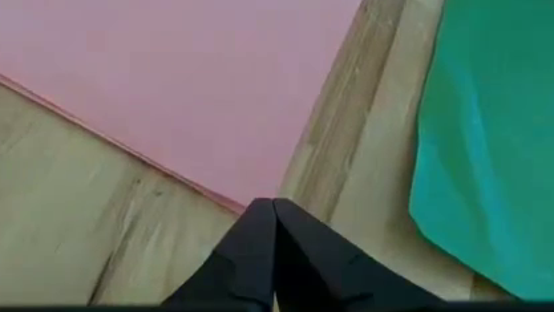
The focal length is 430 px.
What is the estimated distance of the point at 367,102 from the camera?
0.695 feet

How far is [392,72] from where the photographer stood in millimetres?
224

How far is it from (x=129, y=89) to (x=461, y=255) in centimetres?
16.0

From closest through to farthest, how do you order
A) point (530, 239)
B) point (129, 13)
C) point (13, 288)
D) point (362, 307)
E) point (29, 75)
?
1. point (362, 307)
2. point (13, 288)
3. point (29, 75)
4. point (129, 13)
5. point (530, 239)

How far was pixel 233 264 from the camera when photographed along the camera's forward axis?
70 millimetres

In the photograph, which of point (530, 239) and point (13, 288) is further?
point (530, 239)

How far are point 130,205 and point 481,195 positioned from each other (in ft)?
0.533

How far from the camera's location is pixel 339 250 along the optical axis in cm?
7.8

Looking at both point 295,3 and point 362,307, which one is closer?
point 362,307

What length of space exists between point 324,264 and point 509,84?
22.4 cm

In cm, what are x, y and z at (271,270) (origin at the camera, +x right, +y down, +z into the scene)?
(-0.1, 1.8, 7.0)

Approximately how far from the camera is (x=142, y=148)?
0.164m

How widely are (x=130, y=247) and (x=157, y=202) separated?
0.063ft

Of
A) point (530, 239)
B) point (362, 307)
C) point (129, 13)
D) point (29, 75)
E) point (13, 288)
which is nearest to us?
point (362, 307)

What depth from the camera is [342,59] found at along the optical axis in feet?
0.708

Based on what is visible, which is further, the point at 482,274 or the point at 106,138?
the point at 482,274

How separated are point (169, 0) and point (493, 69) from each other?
0.182 meters

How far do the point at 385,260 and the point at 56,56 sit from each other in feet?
0.522

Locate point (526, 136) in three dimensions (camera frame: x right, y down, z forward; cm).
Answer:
(13.2, -1.1, 24.1)

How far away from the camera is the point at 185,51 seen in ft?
0.608

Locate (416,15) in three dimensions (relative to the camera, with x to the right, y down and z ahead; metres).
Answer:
(0.077, -0.079, 0.246)

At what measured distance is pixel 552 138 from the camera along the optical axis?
247 millimetres

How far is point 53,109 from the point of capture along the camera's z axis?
15.6cm
